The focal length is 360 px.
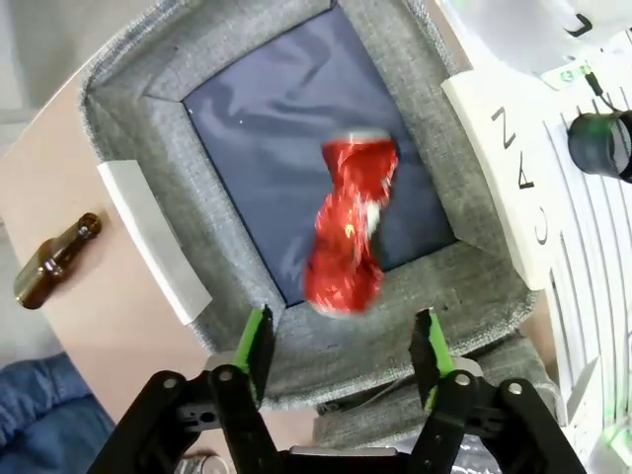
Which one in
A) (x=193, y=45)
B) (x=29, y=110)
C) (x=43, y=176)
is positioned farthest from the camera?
(x=29, y=110)

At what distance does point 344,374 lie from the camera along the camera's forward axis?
0.800ft

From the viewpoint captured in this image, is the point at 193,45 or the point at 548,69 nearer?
the point at 193,45

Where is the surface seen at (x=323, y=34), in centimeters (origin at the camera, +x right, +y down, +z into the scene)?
(0.6, -16.4, 25.0)

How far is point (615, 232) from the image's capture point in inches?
14.81

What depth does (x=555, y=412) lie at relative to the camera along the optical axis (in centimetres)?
22.0

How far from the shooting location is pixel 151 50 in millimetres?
219

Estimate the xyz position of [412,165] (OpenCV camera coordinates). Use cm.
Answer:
(7.6, -6.0, 27.0)

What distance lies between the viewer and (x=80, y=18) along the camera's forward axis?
37.75 inches

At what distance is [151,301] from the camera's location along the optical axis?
35.7 centimetres

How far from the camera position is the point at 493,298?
224 millimetres

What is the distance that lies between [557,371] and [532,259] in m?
0.222

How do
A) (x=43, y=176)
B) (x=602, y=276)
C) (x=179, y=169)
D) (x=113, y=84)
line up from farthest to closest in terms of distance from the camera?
(x=602, y=276) > (x=43, y=176) > (x=179, y=169) > (x=113, y=84)

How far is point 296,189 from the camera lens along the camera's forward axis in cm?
29.1

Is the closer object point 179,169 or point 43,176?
point 179,169

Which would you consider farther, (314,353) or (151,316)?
(151,316)

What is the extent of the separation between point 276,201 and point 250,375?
204mm

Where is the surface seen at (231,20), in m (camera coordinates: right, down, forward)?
(-0.064, -0.169, 0.231)

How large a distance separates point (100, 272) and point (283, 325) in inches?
9.01

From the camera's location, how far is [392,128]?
26.5 centimetres

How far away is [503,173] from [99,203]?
14.68 inches

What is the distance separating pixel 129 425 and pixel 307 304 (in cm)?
23.6
